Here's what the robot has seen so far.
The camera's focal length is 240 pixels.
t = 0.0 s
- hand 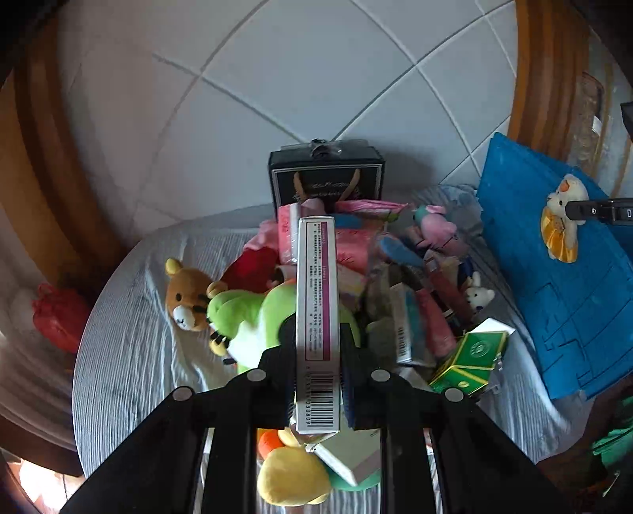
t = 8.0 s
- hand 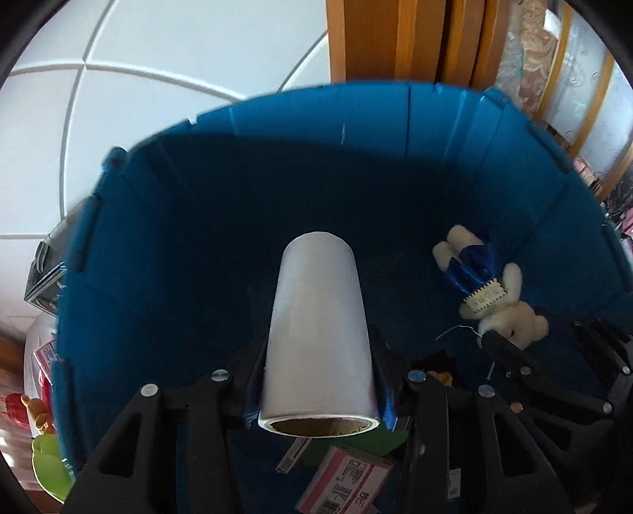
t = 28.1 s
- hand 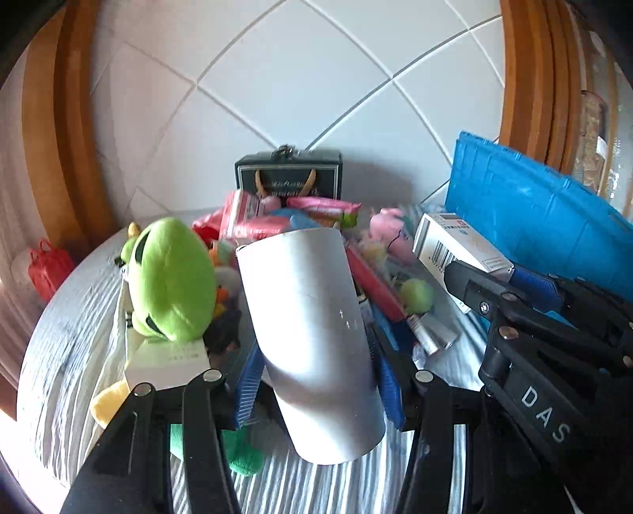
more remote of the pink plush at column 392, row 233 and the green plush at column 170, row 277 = pink plush
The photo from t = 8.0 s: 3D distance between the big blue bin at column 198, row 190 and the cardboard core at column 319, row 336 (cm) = 20.8
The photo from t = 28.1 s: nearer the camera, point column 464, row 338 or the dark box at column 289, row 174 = point column 464, row 338
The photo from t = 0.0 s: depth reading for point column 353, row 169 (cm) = 52.4
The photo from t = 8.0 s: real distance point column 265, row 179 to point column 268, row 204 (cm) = 3.5
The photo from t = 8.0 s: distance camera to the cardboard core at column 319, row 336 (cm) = 9.3
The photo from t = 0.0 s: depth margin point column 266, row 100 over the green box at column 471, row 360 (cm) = 30.1
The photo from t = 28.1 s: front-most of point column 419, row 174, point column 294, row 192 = point column 294, row 192
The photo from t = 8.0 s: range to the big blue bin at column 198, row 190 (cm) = 22.4
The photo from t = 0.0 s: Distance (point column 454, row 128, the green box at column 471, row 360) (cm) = 78.6
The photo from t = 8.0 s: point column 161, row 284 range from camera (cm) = 20.2
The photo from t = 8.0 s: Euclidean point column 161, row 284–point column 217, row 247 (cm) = 10.6
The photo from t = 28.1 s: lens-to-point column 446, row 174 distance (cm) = 73.7
